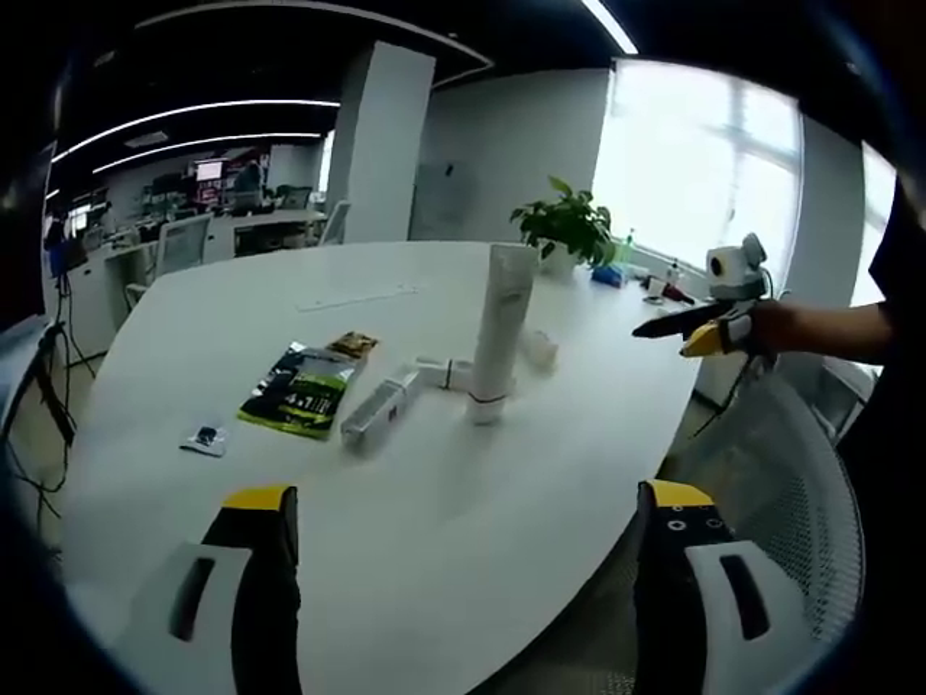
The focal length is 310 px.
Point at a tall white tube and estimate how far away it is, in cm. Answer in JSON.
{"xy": [512, 264], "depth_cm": 25.0}
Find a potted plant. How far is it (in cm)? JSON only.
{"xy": [570, 230], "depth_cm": 96.6}
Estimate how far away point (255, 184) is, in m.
3.10
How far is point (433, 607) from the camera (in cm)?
14.8
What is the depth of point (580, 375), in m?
0.45
